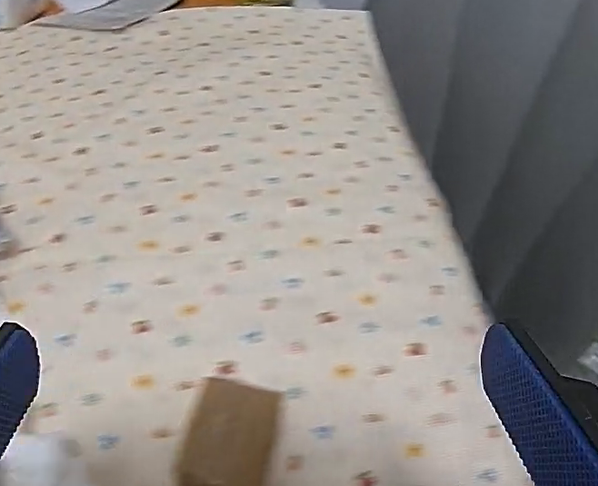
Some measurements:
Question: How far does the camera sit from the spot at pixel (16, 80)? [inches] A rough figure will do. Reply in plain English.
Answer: That's 17 inches.

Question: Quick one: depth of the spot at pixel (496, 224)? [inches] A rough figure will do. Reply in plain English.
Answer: Somewhere near 26 inches.

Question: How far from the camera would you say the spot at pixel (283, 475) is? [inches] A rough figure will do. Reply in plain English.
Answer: 8 inches or so.

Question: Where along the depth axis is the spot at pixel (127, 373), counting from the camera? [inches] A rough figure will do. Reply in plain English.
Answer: 9 inches, roughly.

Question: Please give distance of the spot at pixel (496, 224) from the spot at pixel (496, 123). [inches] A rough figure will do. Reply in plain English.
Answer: The distance is about 5 inches.

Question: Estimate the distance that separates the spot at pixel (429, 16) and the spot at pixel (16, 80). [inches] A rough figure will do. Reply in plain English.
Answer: Roughly 19 inches in a straight line.

